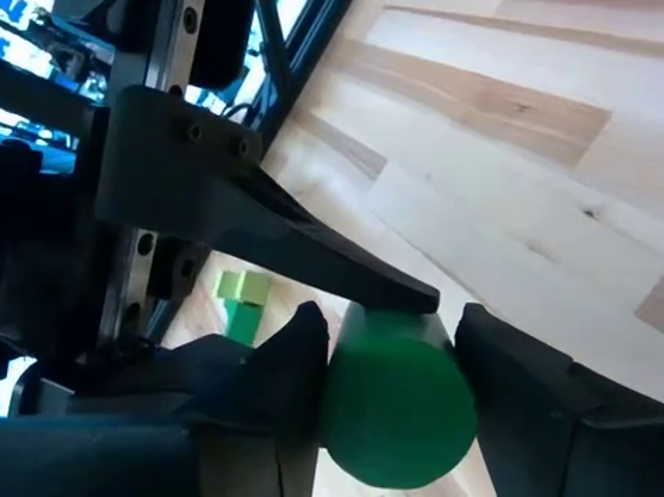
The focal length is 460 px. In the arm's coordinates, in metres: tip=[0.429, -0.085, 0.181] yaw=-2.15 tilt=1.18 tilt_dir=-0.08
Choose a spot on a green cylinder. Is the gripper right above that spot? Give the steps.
Green cylinder: pixel (377, 378)
Where the gripper would land: (389, 328)
Gap right in the image ≈ 0.010 m (measured in the arm's xy plane; from this camera angle, the point appears left of the landing spot)
Gap up in the image ≈ -0.017 m
Image right, in the arm's axes = (cos(yaw), sin(yaw)) = (cos(-2.15), sin(-2.15)) = (-0.547, -0.837)
Image up, in the arm's axes = (-sin(yaw), cos(yaw)) = (0.837, -0.547)
Move = gap right * image right + gap up * image up = 0.010 * (-0.547, -0.837) + (-0.017) * (0.837, -0.547) = (-0.020, 0.001) m
Target = tip + move = (0.429, -0.085) + (-0.020, 0.001) = (0.409, -0.084) m
Length of the move = sqrt((-0.020)^2 + 0.001^2) = 0.02002 m
Lined up (within 0.02 m)? 0.02002 >= 0.02, so no
